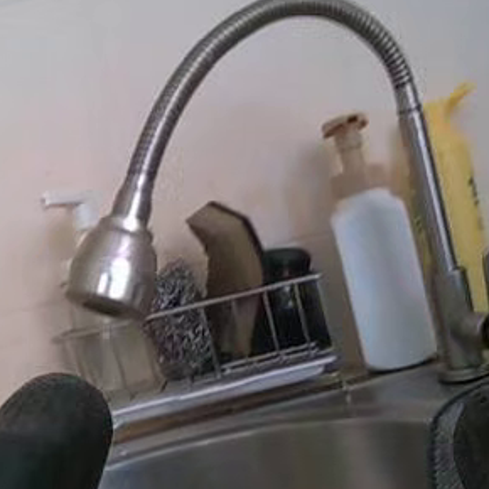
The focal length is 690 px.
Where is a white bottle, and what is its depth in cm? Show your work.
Location: (370, 221)
Endpoints: (345, 117), (405, 366)
Span in pixels = sqrt((405 - 345)^2 + (366 - 117)^2) = 256 px
Real span: about 18.9 cm
Distance = focal length * real span / span in pixels = 690 * 18.9 / 256 = 50.9 cm
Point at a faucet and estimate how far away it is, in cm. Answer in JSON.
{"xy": [112, 272], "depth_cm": 30.4}
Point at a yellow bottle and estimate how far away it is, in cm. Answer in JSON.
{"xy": [449, 142], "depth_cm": 52.4}
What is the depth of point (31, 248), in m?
0.559
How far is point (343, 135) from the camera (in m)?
0.518
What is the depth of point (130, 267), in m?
0.308
